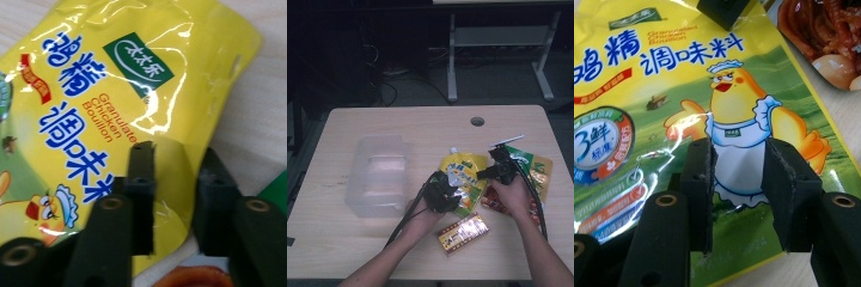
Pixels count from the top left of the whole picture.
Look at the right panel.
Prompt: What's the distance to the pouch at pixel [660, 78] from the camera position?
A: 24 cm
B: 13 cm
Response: B

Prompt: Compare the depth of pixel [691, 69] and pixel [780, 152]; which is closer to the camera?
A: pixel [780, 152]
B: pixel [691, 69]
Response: A

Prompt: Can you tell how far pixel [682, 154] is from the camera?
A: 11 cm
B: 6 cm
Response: A

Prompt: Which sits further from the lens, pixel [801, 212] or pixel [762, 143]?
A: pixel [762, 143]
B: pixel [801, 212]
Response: A

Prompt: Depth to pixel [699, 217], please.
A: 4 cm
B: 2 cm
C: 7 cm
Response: C

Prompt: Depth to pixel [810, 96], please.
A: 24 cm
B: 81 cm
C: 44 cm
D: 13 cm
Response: D

